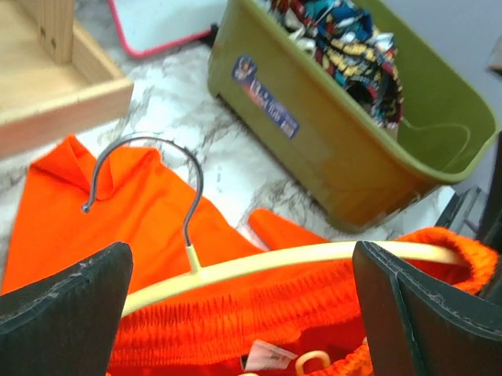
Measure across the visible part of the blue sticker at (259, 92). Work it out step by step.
Physical size ≈ 12.1 cm
Endpoints: (237, 61), (292, 137)
Size in the image = √((292 − 237)² + (137 − 61)²) = 94 px
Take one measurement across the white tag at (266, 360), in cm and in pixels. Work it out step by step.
Physical size ≈ 2.8 cm
Endpoints: (249, 354), (285, 368)
Size in the image = √((285 − 249)² + (368 − 354)²) = 39 px
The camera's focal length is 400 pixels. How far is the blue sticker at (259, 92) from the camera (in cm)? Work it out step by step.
Depth = focal length × physical size / size in the image = 400 × 12.1 / 94 = 51.5 cm
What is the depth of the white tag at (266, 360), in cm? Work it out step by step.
Depth = focal length × physical size / size in the image = 400 × 2.8 / 39 = 28.7 cm
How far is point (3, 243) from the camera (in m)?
0.355
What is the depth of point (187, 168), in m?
0.492
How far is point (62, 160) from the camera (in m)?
0.401
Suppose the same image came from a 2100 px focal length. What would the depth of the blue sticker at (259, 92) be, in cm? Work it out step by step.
Depth = focal length × physical size / size in the image = 2100 × 12.1 / 94 = 270.3 cm
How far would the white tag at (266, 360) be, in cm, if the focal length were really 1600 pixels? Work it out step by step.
Depth = focal length × physical size / size in the image = 1600 × 2.8 / 39 = 114.9 cm
